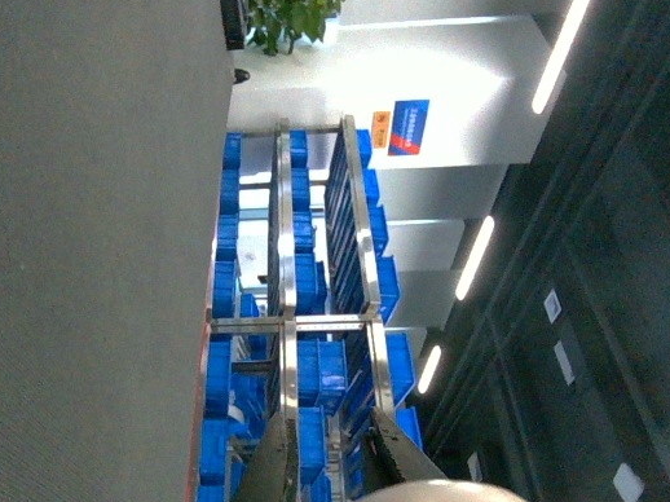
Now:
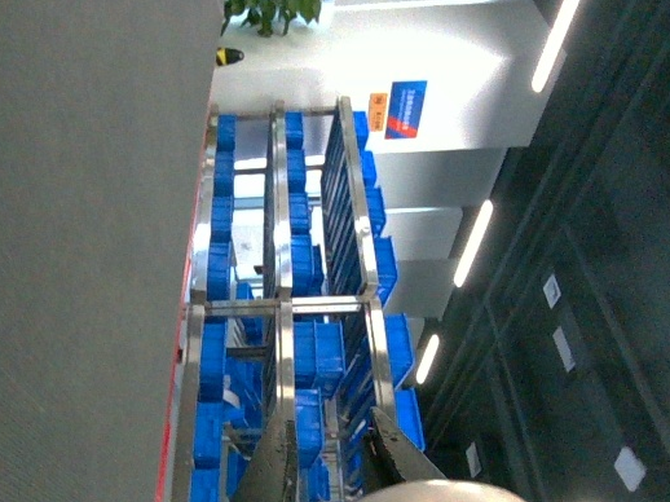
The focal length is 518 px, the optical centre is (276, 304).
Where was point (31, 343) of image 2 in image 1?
[91, 459]
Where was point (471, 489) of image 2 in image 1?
on the gripper
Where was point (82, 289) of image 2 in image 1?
[124, 394]
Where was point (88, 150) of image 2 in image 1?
[128, 272]
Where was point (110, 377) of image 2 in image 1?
[144, 458]
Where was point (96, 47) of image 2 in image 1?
[134, 179]
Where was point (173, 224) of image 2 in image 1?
[192, 294]
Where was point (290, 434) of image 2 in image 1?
on the gripper
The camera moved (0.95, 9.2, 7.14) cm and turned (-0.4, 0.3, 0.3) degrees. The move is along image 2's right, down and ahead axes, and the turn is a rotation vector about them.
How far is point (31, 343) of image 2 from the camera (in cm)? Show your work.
Match in image 1: (91, 459)
Lens distortion: small
With the camera's turn undone = (91, 459) rotated by (0.4, -0.3, -0.3) degrees = (89, 456)
Disparity in y = 456 - 343 = 113 px
Pixels from centre = 456 - 304 = 152 px
Depth = (focal length * move down - pixels from centre * move ahead) / disparity = (518 * 9.2 - 152 * 7.14) / 113 = (4765.6 - 1085.28) / 113 = 3680.32 / 113 = 32.6 cm
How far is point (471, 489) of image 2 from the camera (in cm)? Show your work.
Match in image 1: it moves with the camera, so can't triangulate
Depth ~ 7.5 cm
